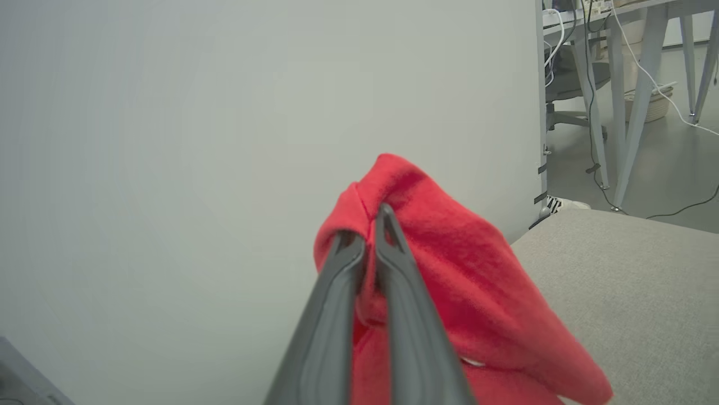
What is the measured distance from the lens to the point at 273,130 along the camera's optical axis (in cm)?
42.8

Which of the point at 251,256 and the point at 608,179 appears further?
the point at 608,179

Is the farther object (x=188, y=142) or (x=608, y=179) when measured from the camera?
(x=608, y=179)

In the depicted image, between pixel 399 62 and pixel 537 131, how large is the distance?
0.455 m

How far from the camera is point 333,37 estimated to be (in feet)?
1.400

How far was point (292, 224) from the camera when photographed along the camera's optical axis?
0.480 m

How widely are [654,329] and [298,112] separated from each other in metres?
0.571

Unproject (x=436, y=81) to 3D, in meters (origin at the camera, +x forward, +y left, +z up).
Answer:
(0.531, -0.149, 0.219)

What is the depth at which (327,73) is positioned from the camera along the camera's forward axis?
0.439 metres

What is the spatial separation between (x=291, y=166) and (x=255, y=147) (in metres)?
0.063

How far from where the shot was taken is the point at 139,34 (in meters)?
0.332

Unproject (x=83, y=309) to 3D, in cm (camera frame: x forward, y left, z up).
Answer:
(37.0, 39.5, -16.5)

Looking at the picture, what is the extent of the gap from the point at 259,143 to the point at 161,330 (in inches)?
13.27

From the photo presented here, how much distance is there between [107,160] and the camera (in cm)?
34.6

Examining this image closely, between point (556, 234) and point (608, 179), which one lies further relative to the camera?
point (608, 179)

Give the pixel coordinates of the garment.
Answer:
(449,270)

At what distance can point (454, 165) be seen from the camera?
61.2cm

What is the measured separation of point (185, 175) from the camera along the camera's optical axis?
1.283 ft
